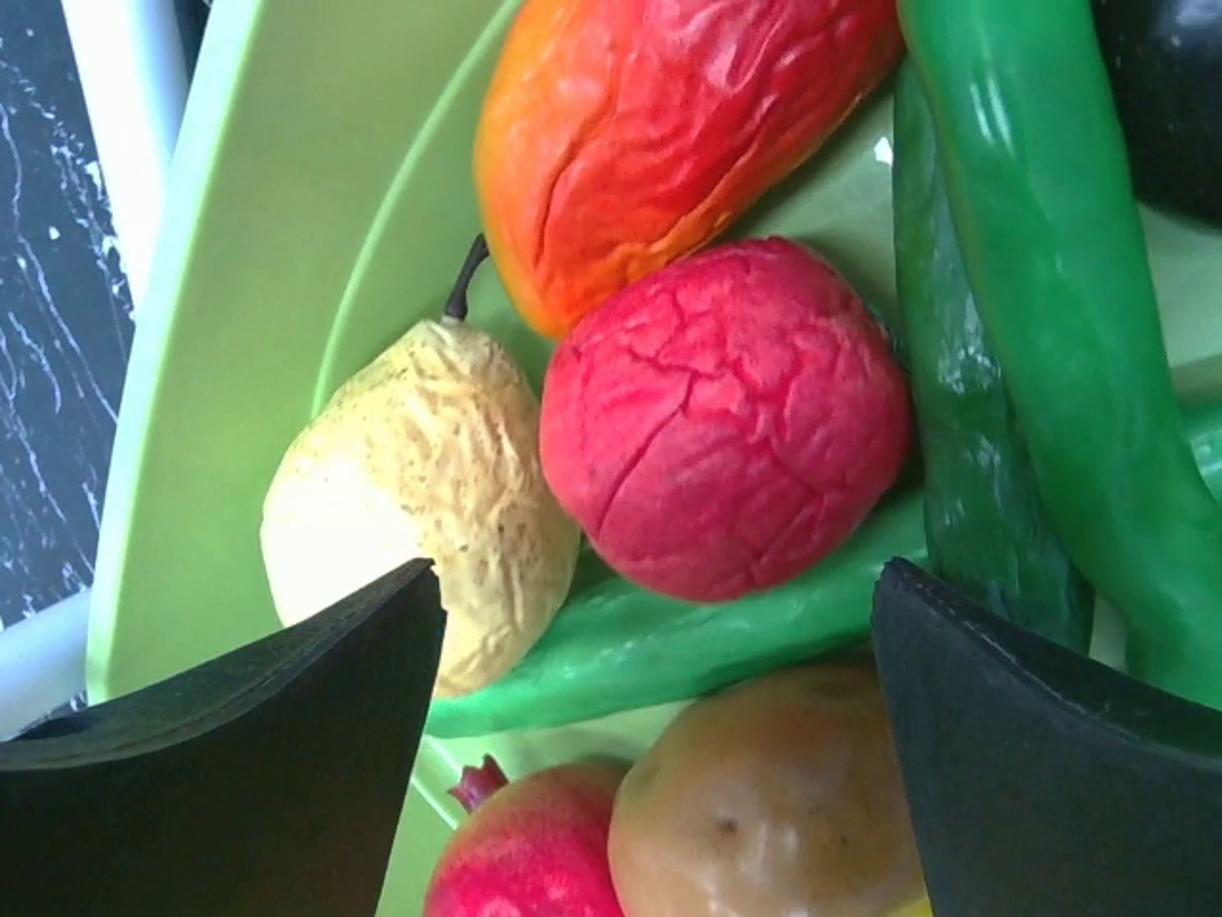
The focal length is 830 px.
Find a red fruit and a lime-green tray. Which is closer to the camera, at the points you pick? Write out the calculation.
Red fruit: at (722, 402), depth ≈ 13.0 cm
Lime-green tray: at (317, 214), depth ≈ 16.1 cm
Comparison: 13.0 < 16.1
Closer to the camera: red fruit
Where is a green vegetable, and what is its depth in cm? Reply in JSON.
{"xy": [1011, 62], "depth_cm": 9.6}
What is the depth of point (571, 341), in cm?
15.0
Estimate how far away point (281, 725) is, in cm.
8.6
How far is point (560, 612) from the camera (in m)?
0.21
